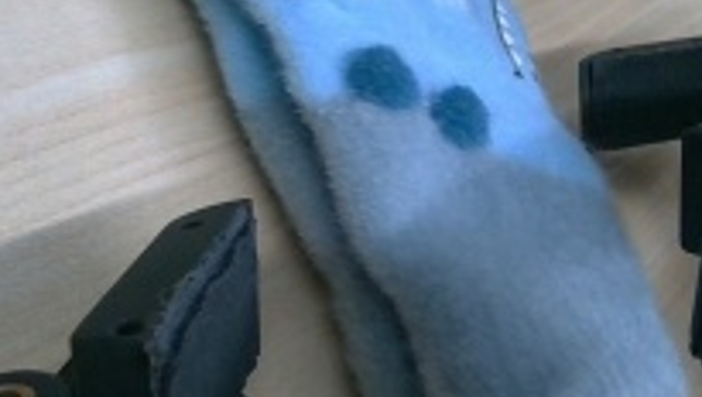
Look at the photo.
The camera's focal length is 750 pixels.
Calculate the distance from pixel <148, 217> to pixel <672, 302>. Give it in inches. Tell me briefly.
The 3D distance between pixel <148, 217> and pixel <672, 302> comes to 5.8 inches.

Which of these is closer to the viewer: pixel <604, 361> or pixel <669, 152>? Use a full sentence.
In this photo, of pixel <604, 361> and pixel <669, 152>, the one closer to the camera is pixel <604, 361>.

Where along the depth axis is pixel <587, 124>, counting from the camera (inches)? Tell me briefly.
The photo places pixel <587, 124> at a depth of 6.9 inches.

How far is pixel <148, 217> from me, looking through this camera (inches)? Use a full sentence.
From the viewpoint of this photo, pixel <148, 217> is 4.6 inches away.

i need the depth for pixel <309, 159>
Give it in inches. Use a full sentence.
The distance from the camera to pixel <309, 159> comes out to 4.8 inches.

